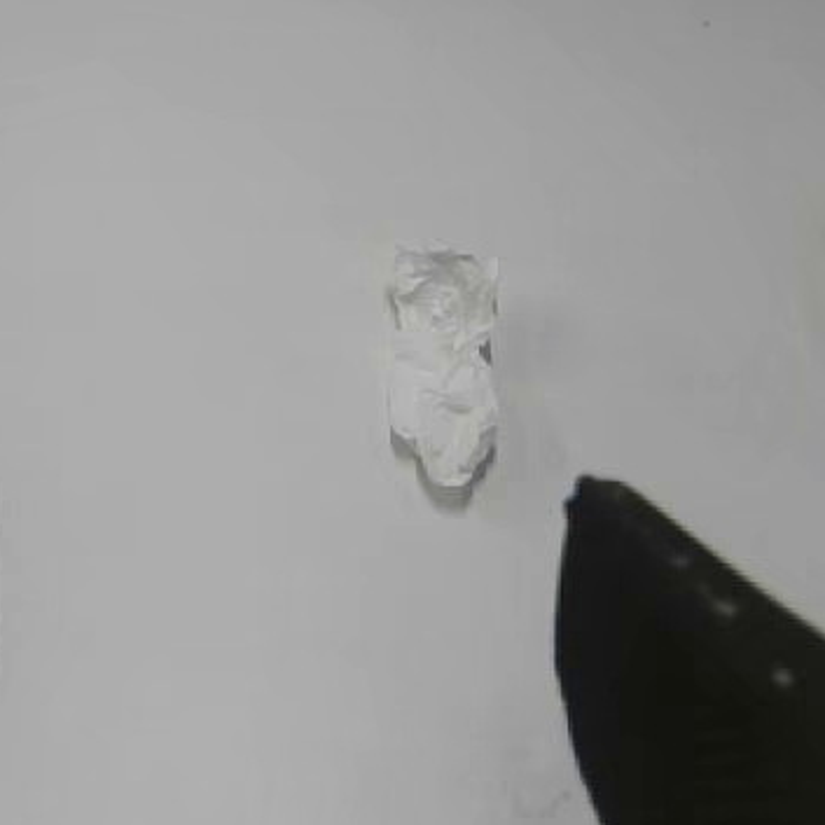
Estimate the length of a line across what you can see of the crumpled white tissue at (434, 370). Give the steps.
Physical span ≈ 3.6 cm
Opposite edges: (389, 370), (491, 370)
Span in the image = 491 − 389 = 102 px
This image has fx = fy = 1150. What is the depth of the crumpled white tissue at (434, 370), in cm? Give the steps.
Depth = focal length × physical span / span in the image = 1150 × 3.6 / 102 = 40.6 cm
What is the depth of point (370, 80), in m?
0.540
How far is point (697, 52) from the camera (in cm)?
55.8
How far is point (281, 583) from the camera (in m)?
0.362
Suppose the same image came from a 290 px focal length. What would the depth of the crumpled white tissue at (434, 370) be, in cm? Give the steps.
Depth = focal length × physical span / span in the image = 290 × 3.6 / 102 = 10.2 cm
